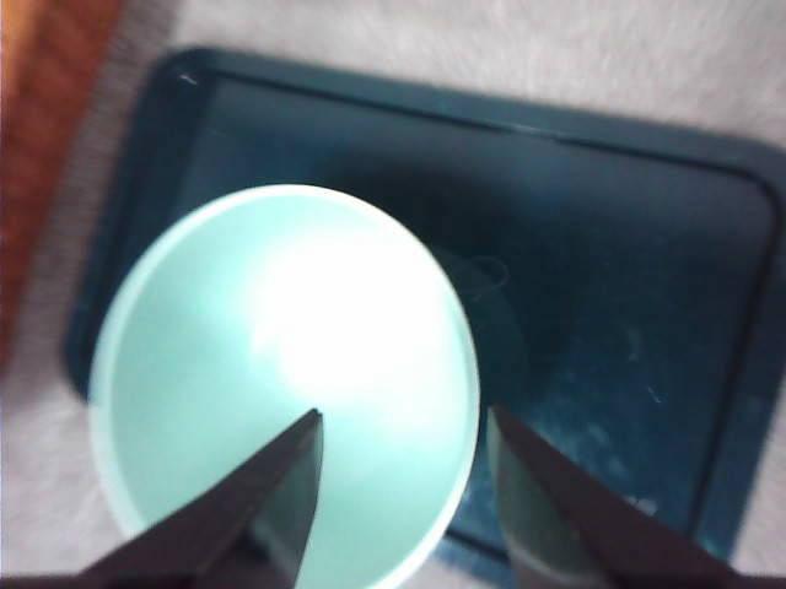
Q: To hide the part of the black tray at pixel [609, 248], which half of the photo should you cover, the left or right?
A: Right
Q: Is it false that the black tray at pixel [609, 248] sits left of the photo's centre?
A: Yes
